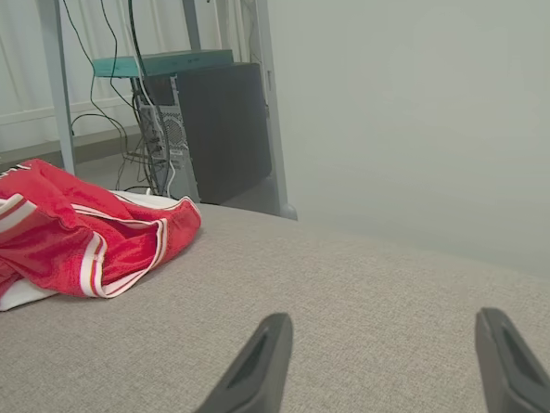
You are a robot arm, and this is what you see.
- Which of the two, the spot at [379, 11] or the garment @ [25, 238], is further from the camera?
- The spot at [379, 11]
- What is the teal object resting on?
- The dark computer tower
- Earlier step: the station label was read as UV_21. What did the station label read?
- UV_21
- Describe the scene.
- A crumpled red cloth item with white trim lies on a grey, speckled surface at the left. Behind it stands a dark computer tower with cables and a teal object on top, next to a plain pale panel. Two dark gripper fingers reach in from the bottom edge.
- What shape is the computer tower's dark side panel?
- Roughly rectangular
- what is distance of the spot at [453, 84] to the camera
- 70.3 centimetres
